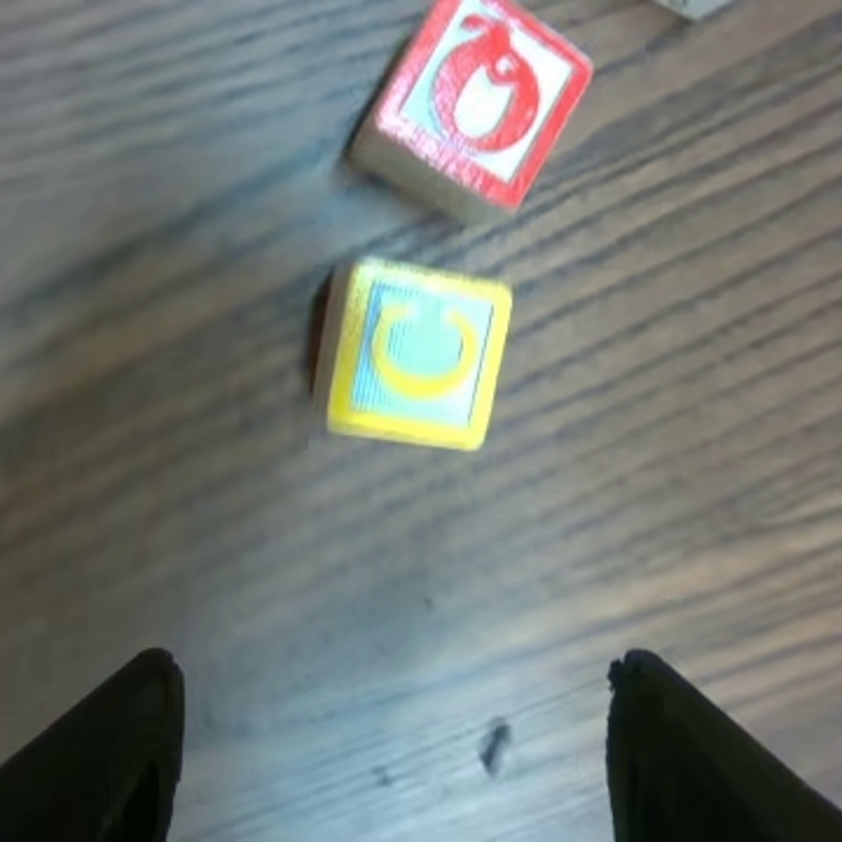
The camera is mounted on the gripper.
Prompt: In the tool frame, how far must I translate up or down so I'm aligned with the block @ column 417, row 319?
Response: Shift 1.2 inches up.

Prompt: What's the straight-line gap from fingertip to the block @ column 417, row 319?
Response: It's 2.5 inches.

